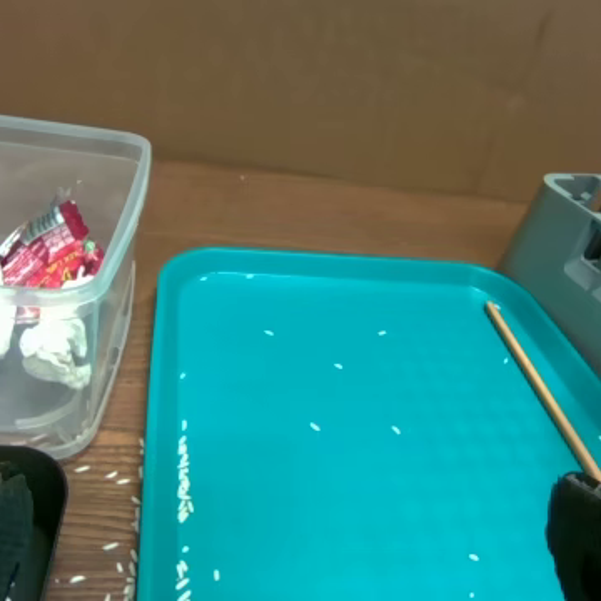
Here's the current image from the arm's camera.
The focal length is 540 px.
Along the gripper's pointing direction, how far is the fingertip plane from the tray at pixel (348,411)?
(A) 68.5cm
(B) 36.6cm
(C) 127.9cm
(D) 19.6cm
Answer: (D) 19.6cm
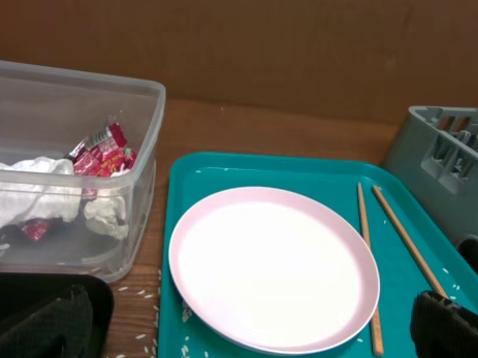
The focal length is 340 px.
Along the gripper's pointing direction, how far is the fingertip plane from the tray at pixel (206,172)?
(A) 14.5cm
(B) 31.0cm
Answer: (B) 31.0cm
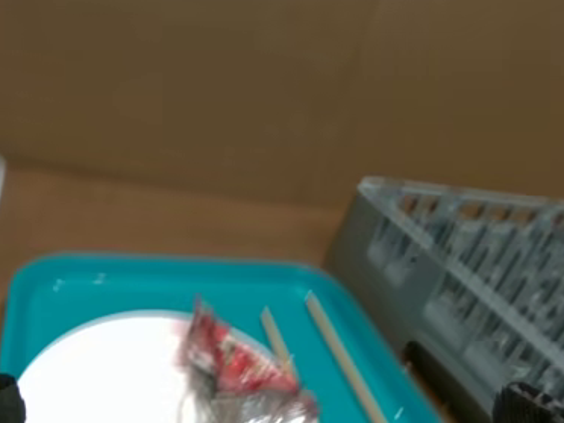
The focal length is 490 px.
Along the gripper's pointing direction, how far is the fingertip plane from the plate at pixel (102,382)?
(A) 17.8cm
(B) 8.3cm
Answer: (A) 17.8cm
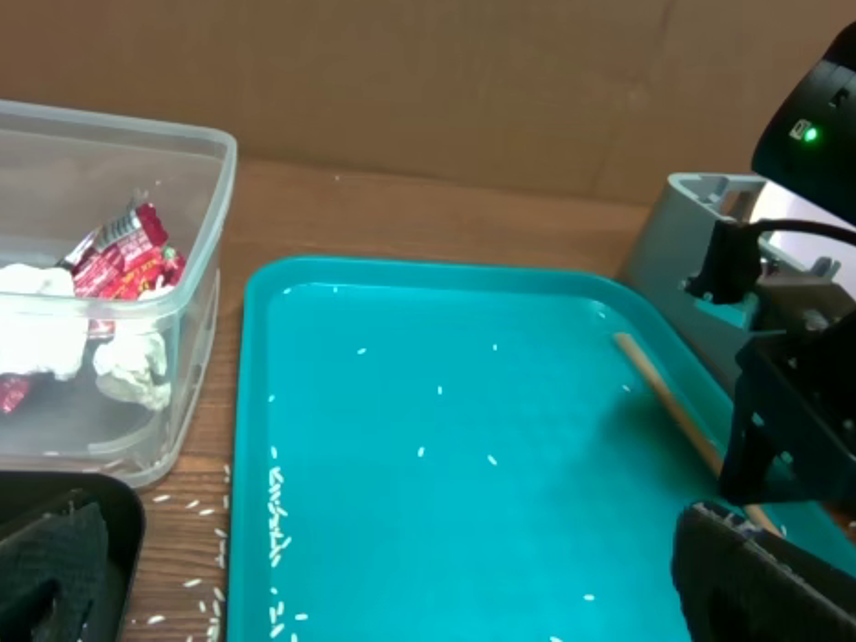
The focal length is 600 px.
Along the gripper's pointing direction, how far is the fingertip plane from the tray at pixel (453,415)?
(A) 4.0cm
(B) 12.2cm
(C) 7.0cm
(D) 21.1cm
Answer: (D) 21.1cm
